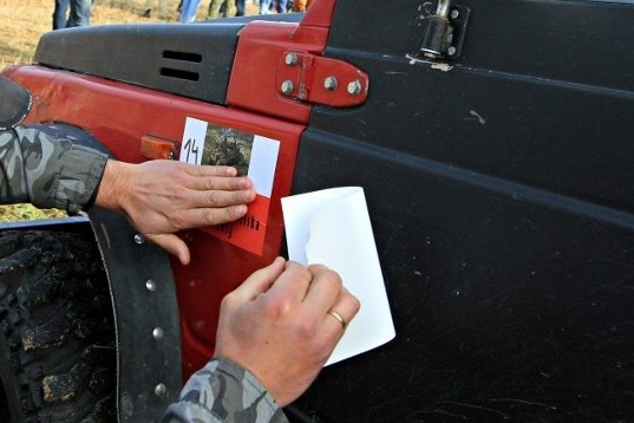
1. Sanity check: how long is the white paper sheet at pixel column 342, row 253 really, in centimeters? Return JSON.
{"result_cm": 21}
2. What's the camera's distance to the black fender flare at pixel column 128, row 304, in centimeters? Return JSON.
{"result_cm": 180}
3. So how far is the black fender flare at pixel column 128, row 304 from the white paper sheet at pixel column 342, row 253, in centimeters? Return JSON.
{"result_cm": 37}
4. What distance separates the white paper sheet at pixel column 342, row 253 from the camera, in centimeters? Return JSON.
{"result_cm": 158}
